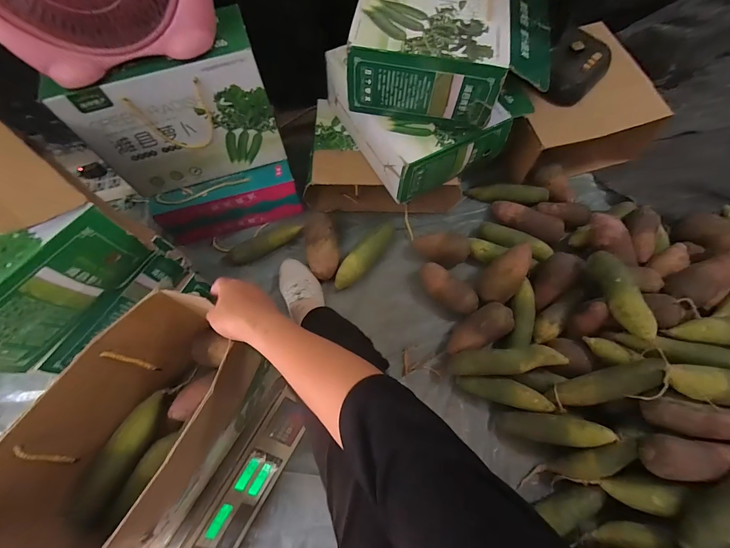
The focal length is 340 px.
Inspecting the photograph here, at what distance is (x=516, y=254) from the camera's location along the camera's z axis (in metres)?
0.762

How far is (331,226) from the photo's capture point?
2.696ft

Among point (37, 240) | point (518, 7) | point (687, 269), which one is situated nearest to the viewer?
point (37, 240)

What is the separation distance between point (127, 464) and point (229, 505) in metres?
0.201

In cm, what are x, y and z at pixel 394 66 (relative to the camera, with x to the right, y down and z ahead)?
(5.0, -35.4, 57.6)

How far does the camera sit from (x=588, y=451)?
0.639 metres

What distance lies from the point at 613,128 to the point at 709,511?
0.835 m

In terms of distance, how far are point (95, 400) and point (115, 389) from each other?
0.087 feet

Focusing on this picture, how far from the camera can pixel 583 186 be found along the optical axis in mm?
972

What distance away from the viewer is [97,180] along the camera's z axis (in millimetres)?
943

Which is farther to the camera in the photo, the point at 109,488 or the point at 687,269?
the point at 687,269

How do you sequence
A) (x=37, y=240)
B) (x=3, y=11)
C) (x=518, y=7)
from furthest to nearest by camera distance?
(x=518, y=7)
(x=3, y=11)
(x=37, y=240)

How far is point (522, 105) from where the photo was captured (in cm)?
75.3

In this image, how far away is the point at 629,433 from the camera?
2.012ft

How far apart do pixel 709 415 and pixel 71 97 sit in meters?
1.192

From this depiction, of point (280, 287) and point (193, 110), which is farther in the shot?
point (280, 287)

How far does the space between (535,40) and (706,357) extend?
708mm

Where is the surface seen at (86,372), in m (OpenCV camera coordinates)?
(-0.368, 0.129, 0.445)

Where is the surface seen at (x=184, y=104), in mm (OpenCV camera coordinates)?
(-341, -320, 635)

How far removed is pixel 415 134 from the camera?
680mm

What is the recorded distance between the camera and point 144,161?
28.37 inches

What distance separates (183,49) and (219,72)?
61mm
